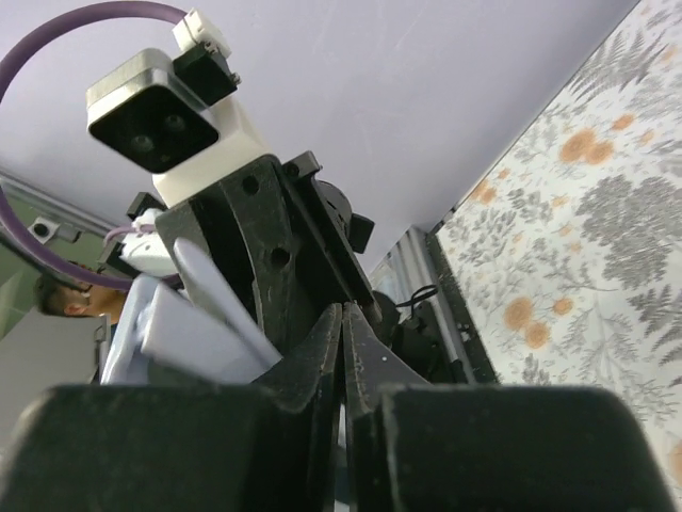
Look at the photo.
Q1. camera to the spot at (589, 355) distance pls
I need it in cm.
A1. The range from the camera to the spot at (589, 355) is 36.7 cm.

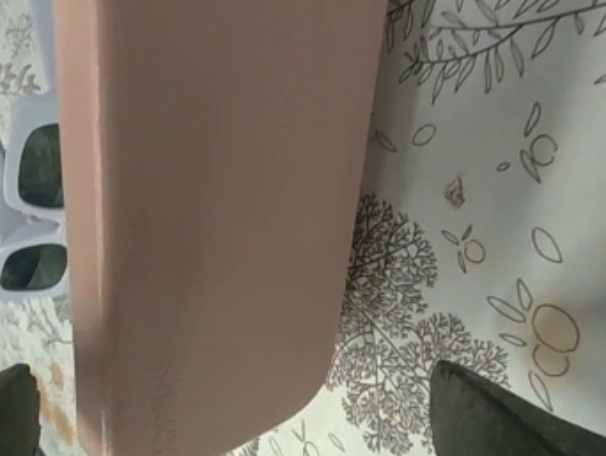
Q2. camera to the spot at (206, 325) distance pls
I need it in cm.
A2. The range from the camera to the spot at (206, 325) is 14.2 cm.

